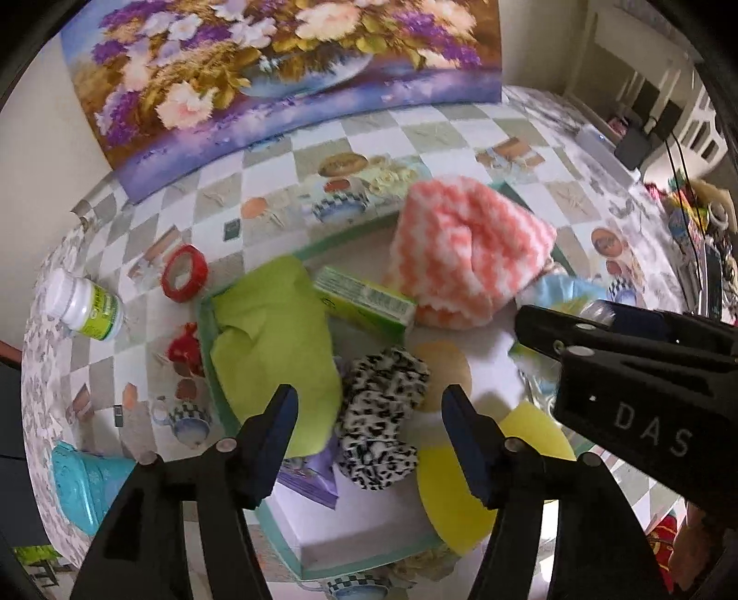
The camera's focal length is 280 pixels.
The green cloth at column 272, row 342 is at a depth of 0.19 m.
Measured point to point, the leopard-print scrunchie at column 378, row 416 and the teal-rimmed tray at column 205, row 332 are 0.15 m apart.
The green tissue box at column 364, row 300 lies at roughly 0.17 m from the camera.
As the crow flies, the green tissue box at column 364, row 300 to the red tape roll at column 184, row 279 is 0.20 m.
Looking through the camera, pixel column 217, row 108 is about 0.25 m away.
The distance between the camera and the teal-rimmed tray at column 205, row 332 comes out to 0.20 m.
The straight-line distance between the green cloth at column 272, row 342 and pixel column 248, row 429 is 0.11 m.
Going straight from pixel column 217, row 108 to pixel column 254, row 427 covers 0.37 m.
